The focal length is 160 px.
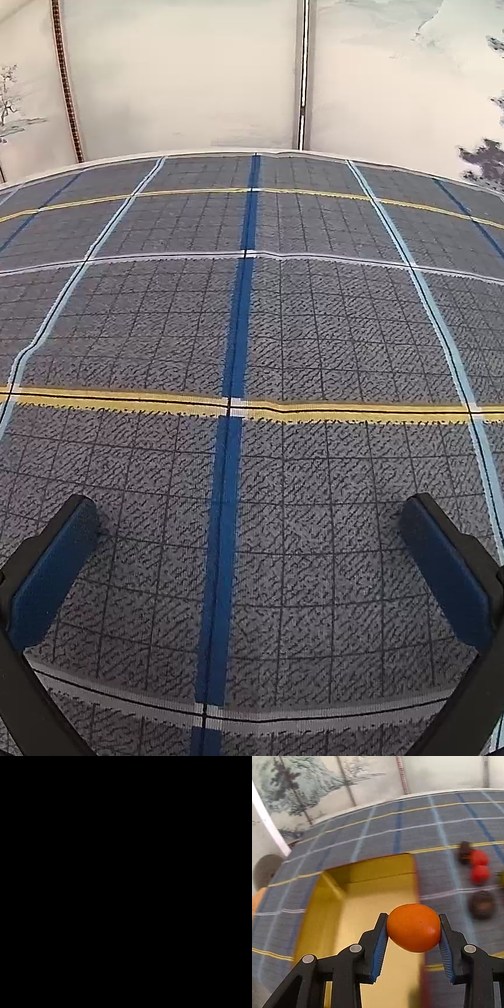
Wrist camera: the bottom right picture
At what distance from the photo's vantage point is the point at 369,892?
287 mm

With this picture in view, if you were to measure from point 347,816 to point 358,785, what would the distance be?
1.963ft

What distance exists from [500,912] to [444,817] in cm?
29.6

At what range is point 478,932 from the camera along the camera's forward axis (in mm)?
173

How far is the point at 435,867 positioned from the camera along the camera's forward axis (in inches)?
10.74

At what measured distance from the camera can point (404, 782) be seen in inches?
31.71

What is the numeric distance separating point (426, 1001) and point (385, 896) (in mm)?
175

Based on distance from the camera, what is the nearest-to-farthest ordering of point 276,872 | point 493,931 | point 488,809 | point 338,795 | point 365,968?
point 365,968 → point 493,931 → point 488,809 → point 276,872 → point 338,795

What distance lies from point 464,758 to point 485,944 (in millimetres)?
928

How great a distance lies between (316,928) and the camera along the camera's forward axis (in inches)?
10.01

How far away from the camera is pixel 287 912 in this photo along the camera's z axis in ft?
1.104

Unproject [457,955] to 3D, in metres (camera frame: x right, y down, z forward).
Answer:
(0.038, 0.038, 0.067)

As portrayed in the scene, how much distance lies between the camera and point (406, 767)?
72.7 centimetres

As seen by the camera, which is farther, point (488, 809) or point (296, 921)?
point (488, 809)

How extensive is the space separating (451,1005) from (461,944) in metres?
0.126

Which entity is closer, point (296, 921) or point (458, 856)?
point (458, 856)

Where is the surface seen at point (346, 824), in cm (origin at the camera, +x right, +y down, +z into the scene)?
(-11.6, -19.9, 53.8)

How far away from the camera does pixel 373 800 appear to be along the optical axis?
1044mm

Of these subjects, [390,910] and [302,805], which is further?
[302,805]

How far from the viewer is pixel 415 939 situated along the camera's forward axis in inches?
3.61

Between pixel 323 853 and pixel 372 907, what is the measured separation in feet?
0.895

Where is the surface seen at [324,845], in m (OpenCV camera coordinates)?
(-0.171, -0.111, 0.482)

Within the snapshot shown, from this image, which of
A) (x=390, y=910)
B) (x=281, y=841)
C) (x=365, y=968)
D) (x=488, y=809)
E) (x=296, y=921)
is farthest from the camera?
(x=281, y=841)
